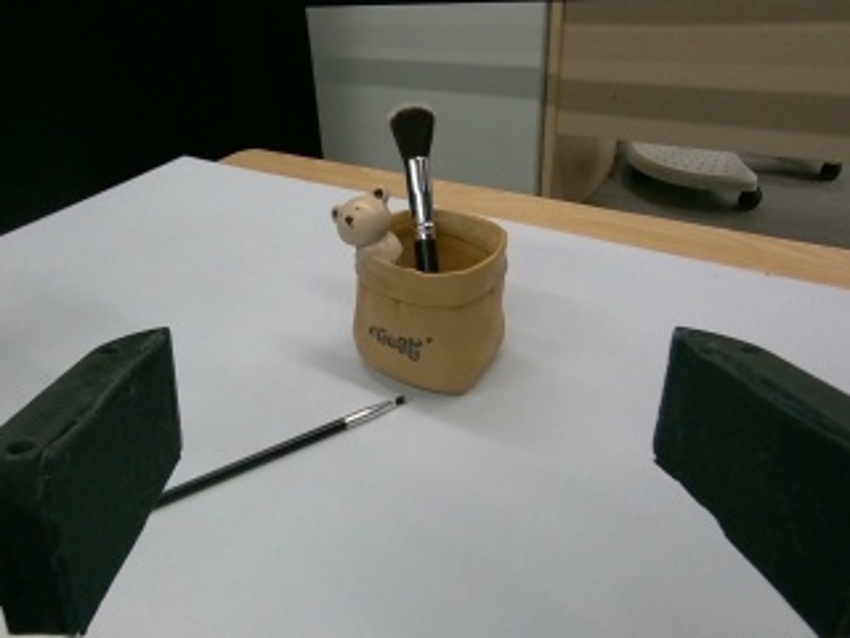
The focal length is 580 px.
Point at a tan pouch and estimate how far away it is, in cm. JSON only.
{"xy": [426, 315], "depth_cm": 28.1}
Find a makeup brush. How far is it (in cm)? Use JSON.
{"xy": [410, 120], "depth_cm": 31.3}
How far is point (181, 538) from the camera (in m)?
0.254
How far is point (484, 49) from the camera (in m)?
1.439
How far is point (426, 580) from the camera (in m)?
0.225
